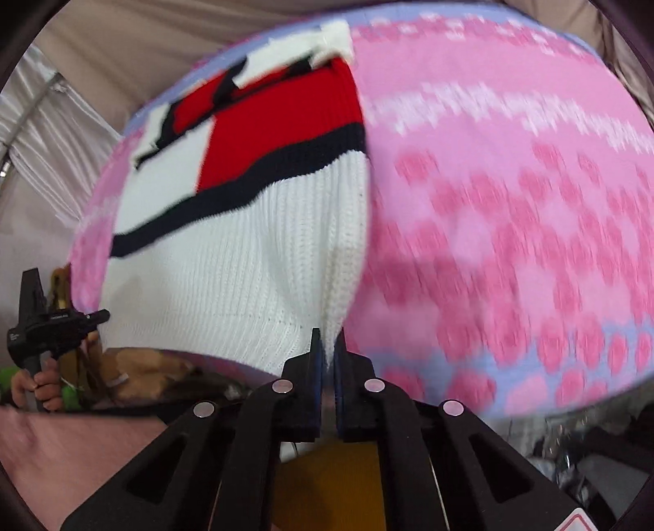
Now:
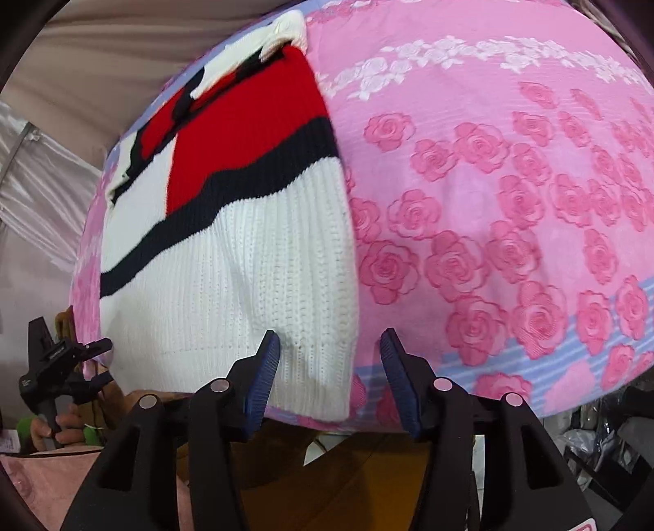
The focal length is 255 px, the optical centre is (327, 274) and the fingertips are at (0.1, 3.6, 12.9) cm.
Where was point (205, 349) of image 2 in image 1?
[223, 316]
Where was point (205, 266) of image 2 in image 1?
[234, 242]
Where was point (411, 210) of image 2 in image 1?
[423, 236]
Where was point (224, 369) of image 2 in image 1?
[239, 337]
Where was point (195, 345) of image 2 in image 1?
[213, 311]
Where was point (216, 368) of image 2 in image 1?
[232, 333]
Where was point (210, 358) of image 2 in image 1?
[227, 324]
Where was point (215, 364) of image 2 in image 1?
[231, 330]
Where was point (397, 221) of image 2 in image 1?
[411, 243]
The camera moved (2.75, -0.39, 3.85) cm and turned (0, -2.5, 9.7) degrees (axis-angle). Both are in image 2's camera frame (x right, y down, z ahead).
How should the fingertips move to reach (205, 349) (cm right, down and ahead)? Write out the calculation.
Same point in image 1: (223, 316)
Lens distortion: too large to triangulate
Depth ≈ 16.3 cm
Right of the camera ≈ -8.8 cm
Down from the camera ≈ 5.4 cm
From the fingertips = (right, down, depth) − fingertips = (-8.8, 5.4, 16.3) − (0.1, 3.6, 12.9) = (-8.9, 1.8, 3.4) cm
Would closing now pinch that exact spot? no
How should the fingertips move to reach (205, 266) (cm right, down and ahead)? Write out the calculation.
Same point in image 1: (234, 242)
Lens distortion: too large to triangulate
Depth ≈ 18.7 cm
Right of the camera ≈ -9.8 cm
Down from the camera ≈ -0.7 cm
From the fingertips = (right, down, depth) − fingertips = (-9.8, -0.7, 18.7) − (0.1, 3.6, 12.9) = (-9.9, -4.3, 5.8) cm
Would closing now pinch that exact spot? no
